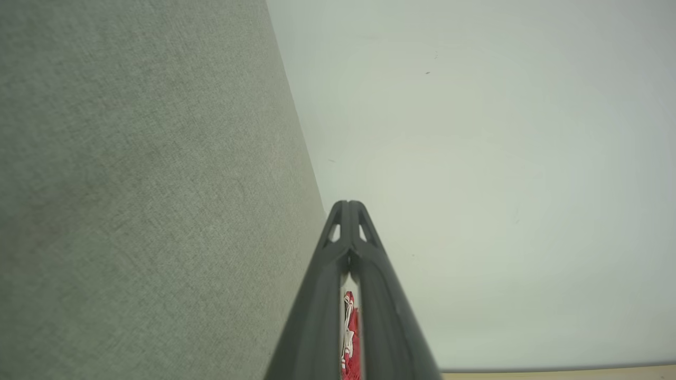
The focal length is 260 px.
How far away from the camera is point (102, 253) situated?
120mm

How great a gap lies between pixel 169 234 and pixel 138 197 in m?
0.029

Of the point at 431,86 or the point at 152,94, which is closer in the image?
the point at 152,94

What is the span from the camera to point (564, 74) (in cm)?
43.5

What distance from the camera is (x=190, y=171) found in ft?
0.574

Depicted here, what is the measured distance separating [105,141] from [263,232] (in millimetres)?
157

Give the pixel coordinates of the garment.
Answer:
(350, 332)

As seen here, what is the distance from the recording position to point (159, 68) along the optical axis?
0.156 m

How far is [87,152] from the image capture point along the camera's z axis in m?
0.116

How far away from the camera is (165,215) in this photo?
15.4 centimetres

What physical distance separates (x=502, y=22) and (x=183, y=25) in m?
0.488

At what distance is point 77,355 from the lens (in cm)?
10.6

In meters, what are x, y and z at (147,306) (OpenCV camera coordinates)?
(-0.108, 0.061, 0.139)

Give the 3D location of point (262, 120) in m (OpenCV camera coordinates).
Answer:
(-0.085, -0.089, 0.284)

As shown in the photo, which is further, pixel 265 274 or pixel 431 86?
pixel 431 86

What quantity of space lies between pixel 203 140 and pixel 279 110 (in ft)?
0.572

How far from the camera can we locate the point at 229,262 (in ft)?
0.678

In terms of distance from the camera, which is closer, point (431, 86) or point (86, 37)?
point (86, 37)
